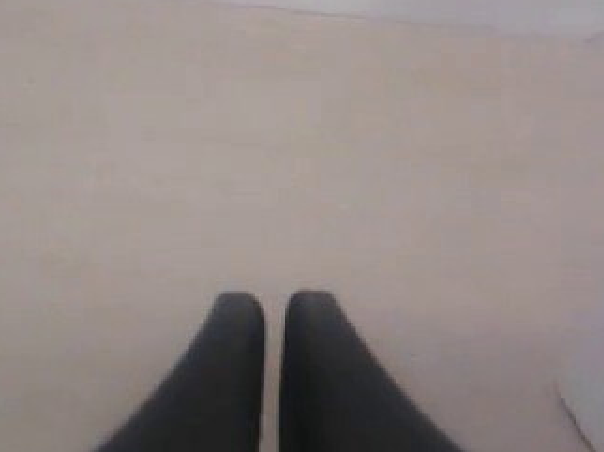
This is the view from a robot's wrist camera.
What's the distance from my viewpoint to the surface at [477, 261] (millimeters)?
474 millimeters
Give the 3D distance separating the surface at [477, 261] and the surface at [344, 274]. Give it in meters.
0.073 meters
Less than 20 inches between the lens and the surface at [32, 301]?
yes
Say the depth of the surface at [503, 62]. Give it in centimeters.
68.5 centimeters
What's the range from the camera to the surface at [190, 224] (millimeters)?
463 millimeters
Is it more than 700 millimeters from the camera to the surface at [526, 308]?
no
